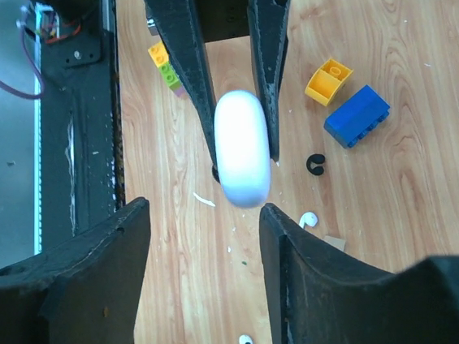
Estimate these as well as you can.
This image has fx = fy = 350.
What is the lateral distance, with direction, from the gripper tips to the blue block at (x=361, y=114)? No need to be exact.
right by 17 cm
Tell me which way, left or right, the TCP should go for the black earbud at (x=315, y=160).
right
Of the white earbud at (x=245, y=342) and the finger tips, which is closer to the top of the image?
the finger tips
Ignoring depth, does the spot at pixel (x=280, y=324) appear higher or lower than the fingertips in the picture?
lower
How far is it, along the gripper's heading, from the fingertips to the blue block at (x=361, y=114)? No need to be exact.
around 22 cm
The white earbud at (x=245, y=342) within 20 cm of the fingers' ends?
nope
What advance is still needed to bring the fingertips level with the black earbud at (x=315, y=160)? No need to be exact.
around 20 cm
